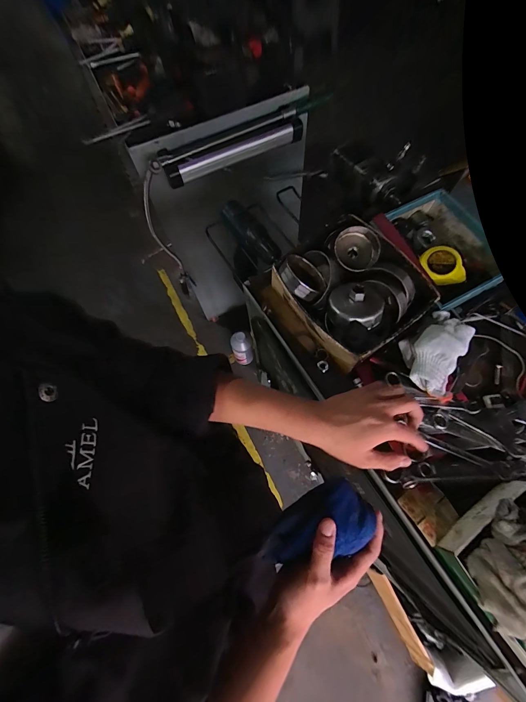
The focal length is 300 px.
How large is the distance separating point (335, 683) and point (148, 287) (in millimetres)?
1874

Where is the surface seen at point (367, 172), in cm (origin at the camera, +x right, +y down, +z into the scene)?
(20.2, -34.4, 58.8)

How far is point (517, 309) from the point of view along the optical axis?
1.693 feet

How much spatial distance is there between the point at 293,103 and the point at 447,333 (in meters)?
0.678

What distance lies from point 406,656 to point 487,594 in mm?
1174

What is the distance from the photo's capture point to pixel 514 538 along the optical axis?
0.352 meters

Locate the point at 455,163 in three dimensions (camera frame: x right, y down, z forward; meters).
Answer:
(1.004, -0.974, 1.584)

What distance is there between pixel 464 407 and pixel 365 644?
1226mm

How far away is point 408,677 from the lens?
1084mm

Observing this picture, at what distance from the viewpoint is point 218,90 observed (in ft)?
2.302

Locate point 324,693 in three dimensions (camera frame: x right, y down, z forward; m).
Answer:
(0.221, 1.231, 1.095)

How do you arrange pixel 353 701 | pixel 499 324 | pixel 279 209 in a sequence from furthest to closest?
pixel 353 701
pixel 279 209
pixel 499 324

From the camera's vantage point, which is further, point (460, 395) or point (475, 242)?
point (475, 242)

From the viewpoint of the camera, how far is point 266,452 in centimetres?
135.0

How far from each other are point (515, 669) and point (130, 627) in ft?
1.537

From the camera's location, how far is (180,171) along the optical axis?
0.687 metres

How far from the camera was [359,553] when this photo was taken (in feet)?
1.147

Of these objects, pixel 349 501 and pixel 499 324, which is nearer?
pixel 349 501

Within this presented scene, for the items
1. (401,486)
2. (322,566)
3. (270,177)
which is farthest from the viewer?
(270,177)

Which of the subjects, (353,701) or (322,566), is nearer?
(322,566)

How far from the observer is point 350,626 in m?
1.146

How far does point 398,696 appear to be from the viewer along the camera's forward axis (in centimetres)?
108.2

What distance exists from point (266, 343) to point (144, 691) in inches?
17.46
